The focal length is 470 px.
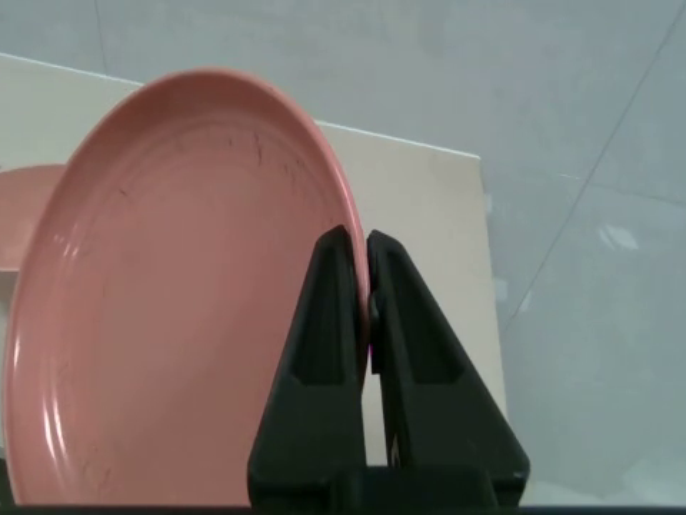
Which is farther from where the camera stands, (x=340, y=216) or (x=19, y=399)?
(x=19, y=399)

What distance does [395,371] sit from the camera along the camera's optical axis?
0.269ft

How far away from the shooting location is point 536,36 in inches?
23.75

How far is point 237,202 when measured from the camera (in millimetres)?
157

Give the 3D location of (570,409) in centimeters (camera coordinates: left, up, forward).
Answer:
(-52.0, -35.0, 107.6)

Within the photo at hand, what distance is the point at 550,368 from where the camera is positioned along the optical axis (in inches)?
39.70

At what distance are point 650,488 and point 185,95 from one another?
149.1 cm

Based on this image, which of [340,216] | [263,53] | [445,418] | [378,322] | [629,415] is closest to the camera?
[445,418]

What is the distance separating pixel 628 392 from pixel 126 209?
113.3 cm

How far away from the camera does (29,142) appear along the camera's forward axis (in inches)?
21.52

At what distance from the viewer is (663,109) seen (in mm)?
633

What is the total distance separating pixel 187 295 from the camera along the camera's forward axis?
16.5 cm

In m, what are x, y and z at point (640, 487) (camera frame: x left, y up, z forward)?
(-0.759, -0.586, 1.200)

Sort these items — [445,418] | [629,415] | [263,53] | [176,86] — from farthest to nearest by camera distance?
[629,415]
[263,53]
[176,86]
[445,418]

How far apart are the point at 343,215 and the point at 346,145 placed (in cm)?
57.2

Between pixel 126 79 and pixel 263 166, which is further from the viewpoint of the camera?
pixel 126 79

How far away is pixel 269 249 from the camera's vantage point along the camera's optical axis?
0.147 m

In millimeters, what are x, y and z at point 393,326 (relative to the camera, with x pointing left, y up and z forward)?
(-9, -13, 90)

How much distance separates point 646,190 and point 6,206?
0.815 m

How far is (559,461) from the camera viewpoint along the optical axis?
1190mm

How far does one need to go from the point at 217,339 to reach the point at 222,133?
2.79 inches

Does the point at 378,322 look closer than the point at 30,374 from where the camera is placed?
Yes

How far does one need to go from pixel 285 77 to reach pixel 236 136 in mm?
598
